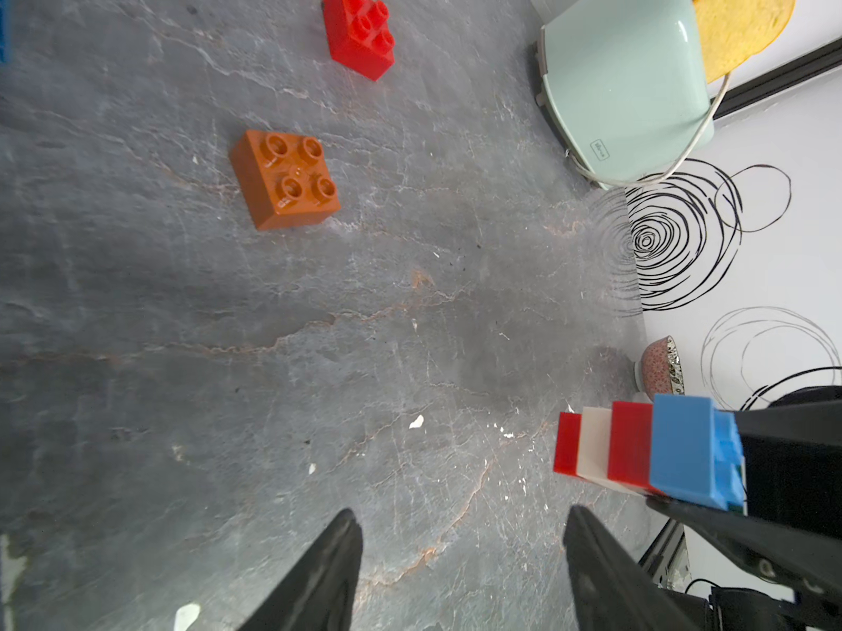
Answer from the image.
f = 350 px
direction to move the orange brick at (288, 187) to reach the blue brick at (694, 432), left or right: right
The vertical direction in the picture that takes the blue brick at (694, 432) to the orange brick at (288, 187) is up.
